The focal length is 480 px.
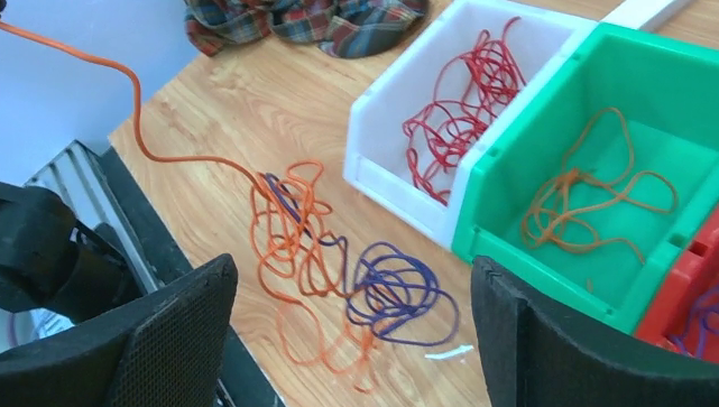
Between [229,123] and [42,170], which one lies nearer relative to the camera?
[229,123]

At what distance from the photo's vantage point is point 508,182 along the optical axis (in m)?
0.32

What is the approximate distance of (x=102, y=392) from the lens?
3.00 inches

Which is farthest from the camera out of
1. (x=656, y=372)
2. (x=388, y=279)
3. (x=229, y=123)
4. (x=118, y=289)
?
(x=229, y=123)

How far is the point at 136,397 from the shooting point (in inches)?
3.43

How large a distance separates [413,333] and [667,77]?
0.24 m

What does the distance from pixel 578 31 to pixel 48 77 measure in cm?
63.6

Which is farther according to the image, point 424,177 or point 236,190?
point 236,190

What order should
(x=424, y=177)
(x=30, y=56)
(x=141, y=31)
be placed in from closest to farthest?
(x=424, y=177)
(x=30, y=56)
(x=141, y=31)

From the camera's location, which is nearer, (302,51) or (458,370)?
(458,370)

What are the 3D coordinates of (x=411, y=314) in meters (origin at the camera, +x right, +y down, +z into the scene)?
(0.038, 0.081, 0.351)

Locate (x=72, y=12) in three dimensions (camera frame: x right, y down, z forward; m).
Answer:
(-0.360, -0.239, 0.612)

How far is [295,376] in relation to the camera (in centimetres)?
36.2

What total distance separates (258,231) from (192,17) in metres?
0.32

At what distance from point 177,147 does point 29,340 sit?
0.26m

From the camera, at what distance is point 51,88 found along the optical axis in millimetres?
641

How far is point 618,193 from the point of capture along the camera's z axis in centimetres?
33.2

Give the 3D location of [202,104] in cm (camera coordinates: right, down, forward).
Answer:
(-19.7, -12.4, 61.2)

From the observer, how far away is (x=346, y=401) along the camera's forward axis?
335mm

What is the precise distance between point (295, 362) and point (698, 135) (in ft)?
1.08

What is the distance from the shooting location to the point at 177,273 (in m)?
0.49

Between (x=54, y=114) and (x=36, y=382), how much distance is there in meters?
0.72

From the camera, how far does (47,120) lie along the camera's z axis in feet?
2.16
